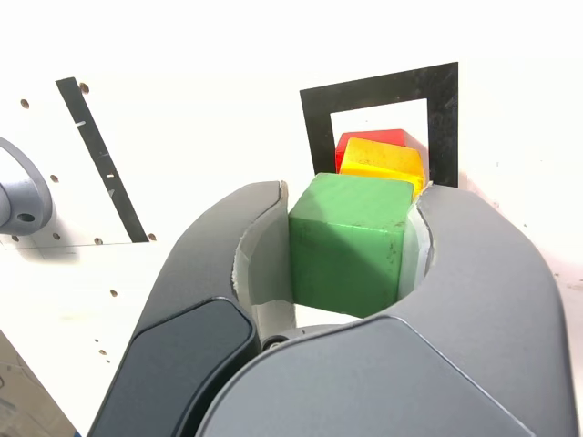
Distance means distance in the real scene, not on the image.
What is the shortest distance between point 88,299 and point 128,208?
0.502ft

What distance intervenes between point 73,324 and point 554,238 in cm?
49.9

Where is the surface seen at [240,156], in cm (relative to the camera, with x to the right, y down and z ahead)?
(-3.7, -4.7, 26.9)

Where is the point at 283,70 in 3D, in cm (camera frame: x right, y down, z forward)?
(-0.3, -9.7, 23.2)

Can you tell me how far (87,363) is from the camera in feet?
1.536

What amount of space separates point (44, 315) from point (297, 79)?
42.8 centimetres

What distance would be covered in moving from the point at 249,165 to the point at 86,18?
0.151 meters

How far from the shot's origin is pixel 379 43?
211 millimetres

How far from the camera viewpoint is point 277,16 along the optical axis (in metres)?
0.217

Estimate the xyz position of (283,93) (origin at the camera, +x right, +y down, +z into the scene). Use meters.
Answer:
(-0.003, -0.084, 0.239)

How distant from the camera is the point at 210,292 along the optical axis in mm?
76

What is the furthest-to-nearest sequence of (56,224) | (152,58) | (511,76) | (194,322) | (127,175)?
(56,224)
(127,175)
(152,58)
(511,76)
(194,322)

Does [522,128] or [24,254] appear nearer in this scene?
[522,128]

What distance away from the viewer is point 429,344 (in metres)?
0.057

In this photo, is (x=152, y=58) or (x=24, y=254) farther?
(x=24, y=254)

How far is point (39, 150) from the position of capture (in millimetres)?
313

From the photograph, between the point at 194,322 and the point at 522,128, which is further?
the point at 522,128

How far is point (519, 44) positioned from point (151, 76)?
0.235 metres

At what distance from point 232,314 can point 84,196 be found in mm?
314

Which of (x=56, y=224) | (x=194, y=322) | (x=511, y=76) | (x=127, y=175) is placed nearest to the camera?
(x=194, y=322)

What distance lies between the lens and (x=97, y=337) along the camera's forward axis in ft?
1.421

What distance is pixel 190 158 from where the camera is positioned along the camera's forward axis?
0.919 feet

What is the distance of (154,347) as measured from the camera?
66 mm
